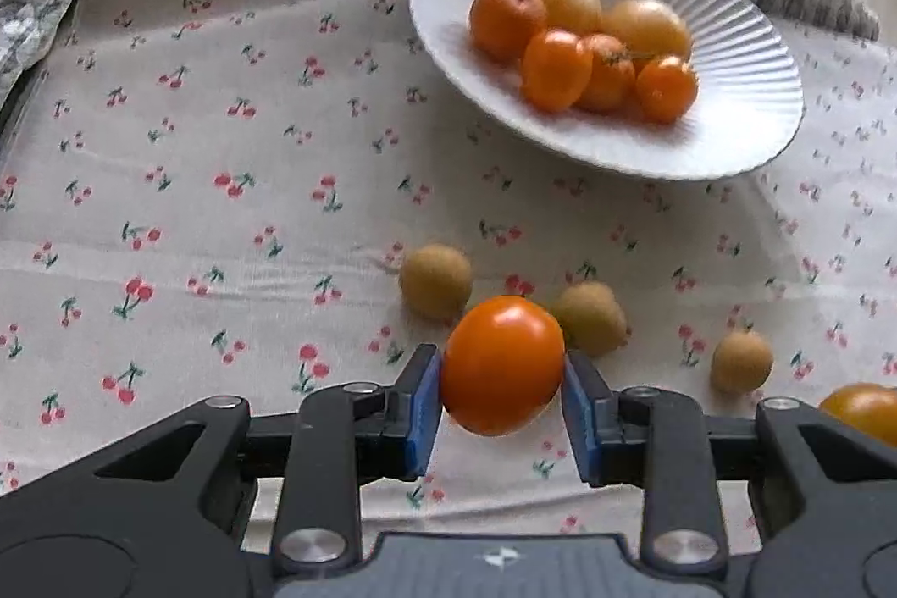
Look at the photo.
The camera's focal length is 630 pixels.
Give me the depth of the orange cherry tomato at (x=502, y=365). In centimetres, please. Just the number. -> 14.0
How far off is the white ribbed plate from whoever took this picture? In centimetres, please. Just the number. -> 30.2
Could you tell me whether the orange cherry tomato at (x=502, y=365) would fit into a gap 5 centimetres wide? True or false? -> true
